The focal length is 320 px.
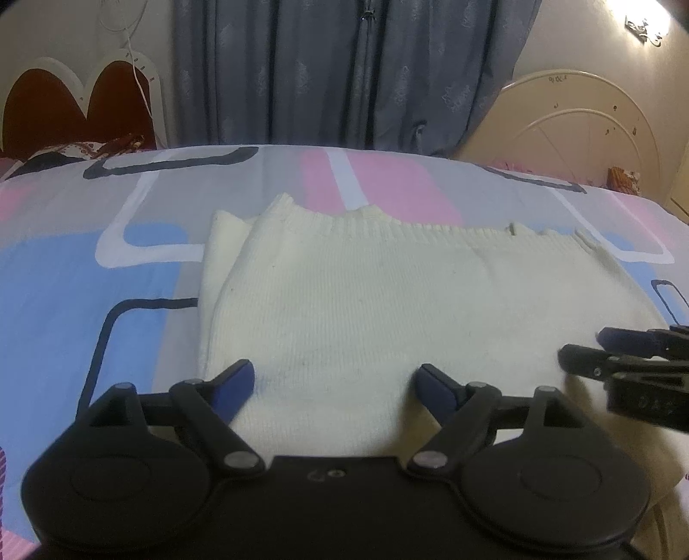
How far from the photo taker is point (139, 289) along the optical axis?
188 millimetres

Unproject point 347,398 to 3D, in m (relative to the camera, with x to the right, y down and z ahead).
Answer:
(0.004, 0.050, 0.141)

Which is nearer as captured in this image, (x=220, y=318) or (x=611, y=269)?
(x=220, y=318)

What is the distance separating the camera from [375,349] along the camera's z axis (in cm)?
16.3

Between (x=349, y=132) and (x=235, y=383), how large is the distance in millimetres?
1200

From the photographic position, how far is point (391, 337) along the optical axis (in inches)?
6.67

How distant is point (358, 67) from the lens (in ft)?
3.16

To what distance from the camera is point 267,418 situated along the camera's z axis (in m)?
0.13

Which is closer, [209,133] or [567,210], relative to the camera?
[567,210]

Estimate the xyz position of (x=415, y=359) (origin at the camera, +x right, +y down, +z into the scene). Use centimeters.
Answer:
(4.0, 3.6, 16.0)

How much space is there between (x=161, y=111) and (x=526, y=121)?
60.39 inches

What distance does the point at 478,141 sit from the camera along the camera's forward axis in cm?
118.0

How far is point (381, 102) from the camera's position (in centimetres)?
103.0

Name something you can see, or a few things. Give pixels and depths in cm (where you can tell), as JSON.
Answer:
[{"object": "patterned bedspread", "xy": [108, 259], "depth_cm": 20.3}, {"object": "red heart-shaped headboard", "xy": [78, 108]}, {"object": "cream arched headboard", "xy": [573, 121], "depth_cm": 108.6}, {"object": "cream knitted garment", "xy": [366, 302], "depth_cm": 18.6}]

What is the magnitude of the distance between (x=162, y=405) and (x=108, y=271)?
169mm

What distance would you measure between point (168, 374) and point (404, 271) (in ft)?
0.49

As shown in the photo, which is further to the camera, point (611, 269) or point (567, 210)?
point (567, 210)

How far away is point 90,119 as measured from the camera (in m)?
0.85
